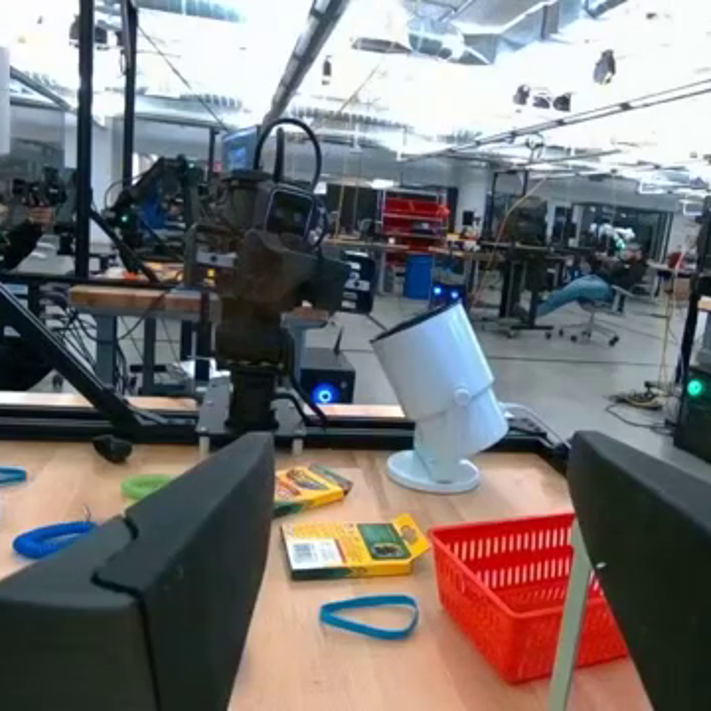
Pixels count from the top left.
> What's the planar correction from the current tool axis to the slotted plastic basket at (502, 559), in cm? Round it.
It's 9 cm right and 27 cm down.
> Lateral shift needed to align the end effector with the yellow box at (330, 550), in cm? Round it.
Something like 4 cm left.
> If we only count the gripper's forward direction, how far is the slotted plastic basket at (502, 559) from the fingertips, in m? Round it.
Around 0.31 m forward.
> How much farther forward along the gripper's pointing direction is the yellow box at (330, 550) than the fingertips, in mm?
The yellow box at (330, 550) is 337 mm ahead.
